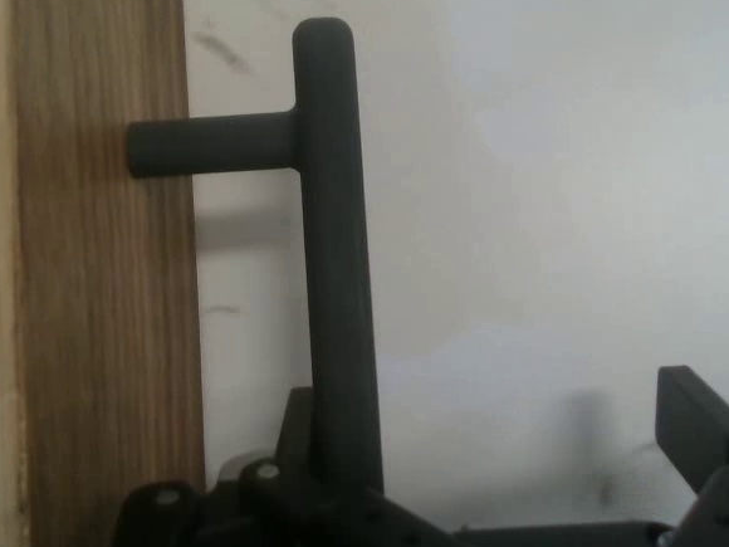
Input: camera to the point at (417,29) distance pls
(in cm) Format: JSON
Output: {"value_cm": 25}
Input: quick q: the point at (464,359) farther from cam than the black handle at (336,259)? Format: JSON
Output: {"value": true}
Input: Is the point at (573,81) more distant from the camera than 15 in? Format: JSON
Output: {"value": false}
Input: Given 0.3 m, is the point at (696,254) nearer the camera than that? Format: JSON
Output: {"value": true}
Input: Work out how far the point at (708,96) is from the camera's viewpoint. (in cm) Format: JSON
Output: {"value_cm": 24}
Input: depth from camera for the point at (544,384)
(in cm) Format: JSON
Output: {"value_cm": 24}
